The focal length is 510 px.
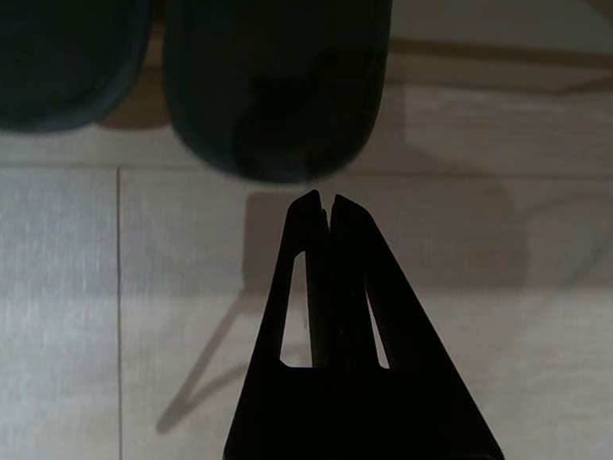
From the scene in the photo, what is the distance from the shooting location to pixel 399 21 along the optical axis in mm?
221

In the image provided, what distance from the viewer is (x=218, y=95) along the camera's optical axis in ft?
0.535

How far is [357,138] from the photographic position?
0.176 meters

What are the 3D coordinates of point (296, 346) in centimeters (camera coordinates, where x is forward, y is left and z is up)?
(28.9, 0.6, -6.6)

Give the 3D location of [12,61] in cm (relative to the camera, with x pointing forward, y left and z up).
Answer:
(15.7, 9.4, 5.4)

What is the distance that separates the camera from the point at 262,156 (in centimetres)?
16.7

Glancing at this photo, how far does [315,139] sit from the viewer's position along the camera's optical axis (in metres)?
0.171

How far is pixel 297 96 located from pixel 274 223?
0.124m

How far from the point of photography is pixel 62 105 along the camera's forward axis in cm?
16.4

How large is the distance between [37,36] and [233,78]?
0.064 m

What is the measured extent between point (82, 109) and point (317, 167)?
0.082 metres

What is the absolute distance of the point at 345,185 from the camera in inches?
11.54

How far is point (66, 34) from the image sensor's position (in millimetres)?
160

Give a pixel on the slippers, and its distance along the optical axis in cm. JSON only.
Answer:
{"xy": [76, 43], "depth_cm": 16.1}
